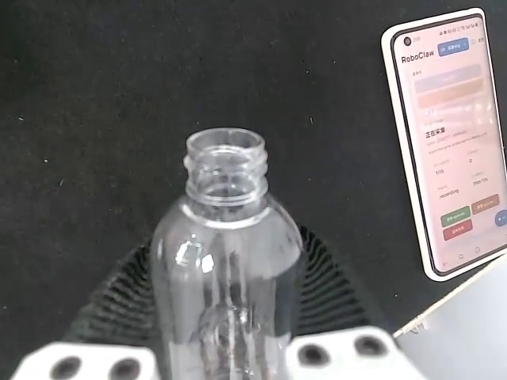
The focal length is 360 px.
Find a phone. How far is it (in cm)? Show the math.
Location: (451, 143)
Edges: (430, 17), (476, 266)
Size in the image = √((476 − 430)² + (266 − 17)²) = 253 px
Physical size ≈ 16.4 cm
Depth = focal length × physical size ÷ size in the image = 360 × 16.4 ÷ 253 = 23.3 cm
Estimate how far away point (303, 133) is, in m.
0.204
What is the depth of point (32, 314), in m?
0.178
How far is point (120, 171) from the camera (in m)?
0.181
